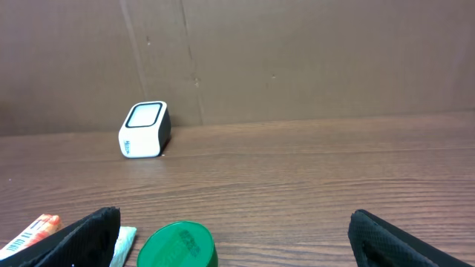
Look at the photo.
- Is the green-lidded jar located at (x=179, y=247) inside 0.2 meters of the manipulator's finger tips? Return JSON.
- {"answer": true}
